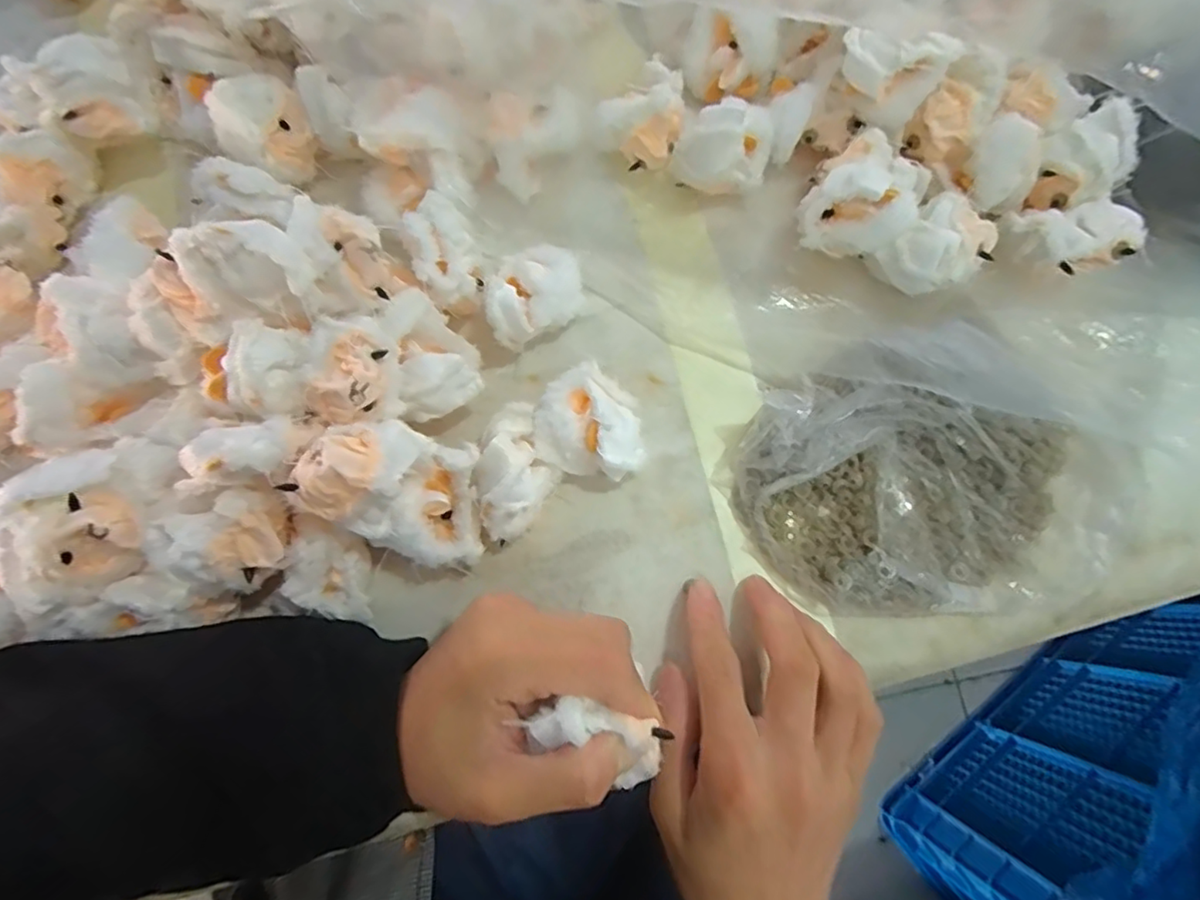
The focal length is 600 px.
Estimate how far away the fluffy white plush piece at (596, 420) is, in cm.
31.4
